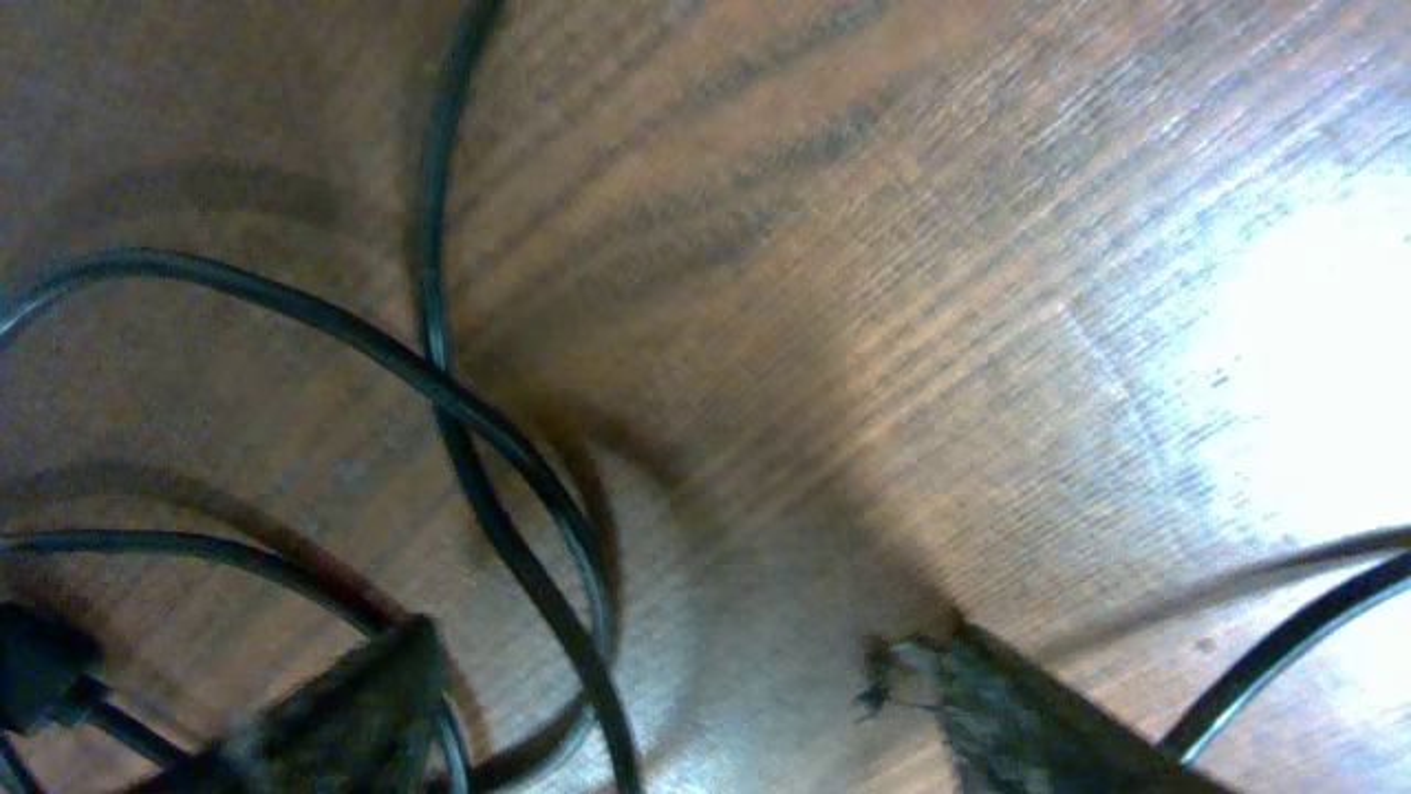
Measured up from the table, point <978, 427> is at 0.0 cm.
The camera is 8.6 cm above the table.
